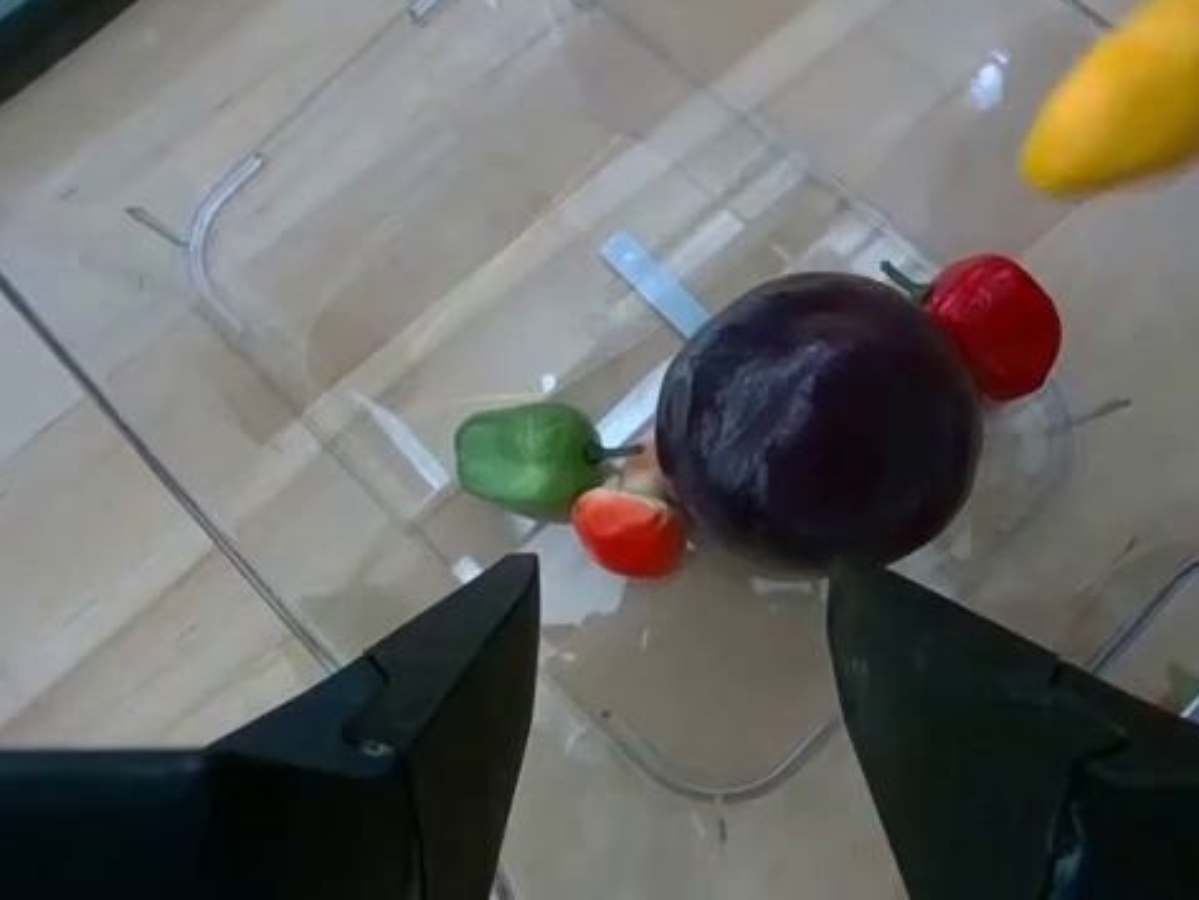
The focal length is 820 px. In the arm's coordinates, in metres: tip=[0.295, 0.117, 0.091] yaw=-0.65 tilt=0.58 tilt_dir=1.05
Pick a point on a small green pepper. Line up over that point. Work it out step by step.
Small green pepper: pixel (531, 457)
Spot straight below the gripper: (690, 617)
Gap right in the image ≈ -0.036 m
Gap up in the image ≈ 0.036 m
Image right, in the arm's axes = (cos(yaw), sin(yaw)) = (cos(-0.65), sin(-0.65)) = (0.796, -0.605)
Image up, in the arm's axes = (-sin(yaw), cos(yaw)) = (0.605, 0.796)
Move = gap right × image right + gap up × image up = -0.036 × (0.796, -0.605) + 0.036 × (0.605, 0.796) = (-0.007, 0.050) m
New position = tip + move = (0.295, 0.117) + (-0.007, 0.050) = (0.288, 0.167) m
Distance to move = √((-0.007)² + 0.050²) = 0.050 m
Already lined up (within 0.02 m)? 0.050 ≥ 0.02, so no
